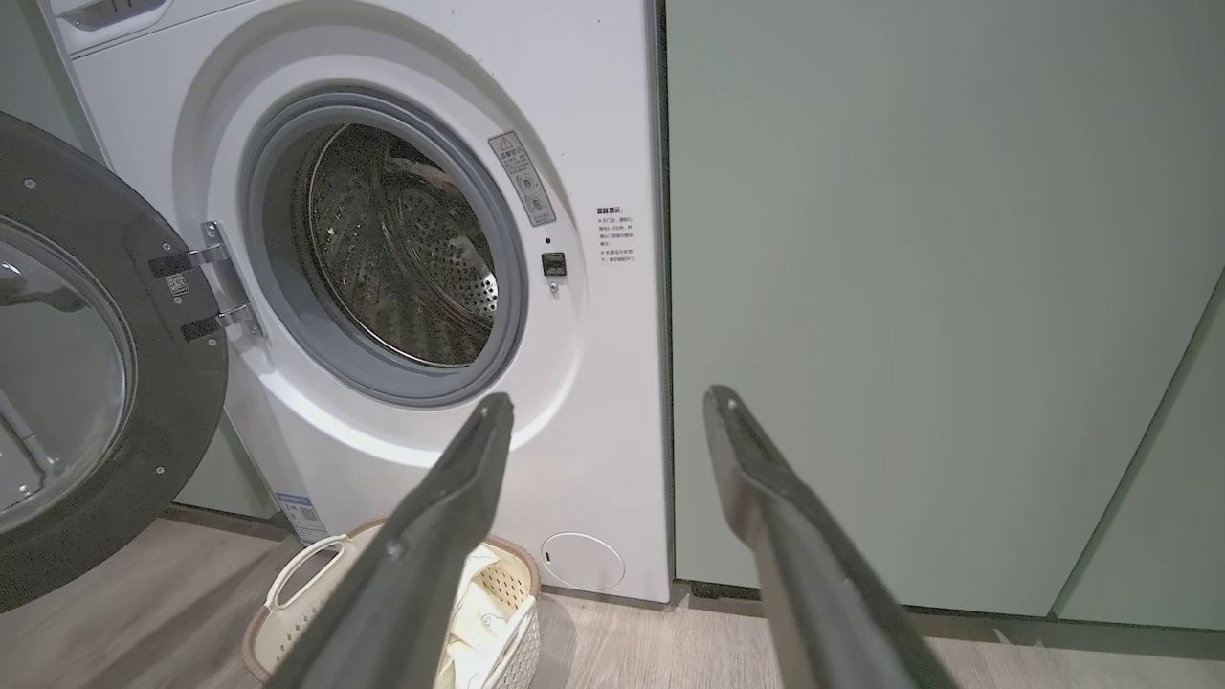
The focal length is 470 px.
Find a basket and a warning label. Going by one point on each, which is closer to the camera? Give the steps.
Basket: pixel (508, 580), depth ≈ 54.0 cm
Warning label: pixel (517, 164), depth ≈ 40.8 cm
Depths: 40.8 < 54.0
Closer: warning label
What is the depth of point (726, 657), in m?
0.577
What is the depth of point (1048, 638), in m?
0.559
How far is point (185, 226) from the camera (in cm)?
50.6
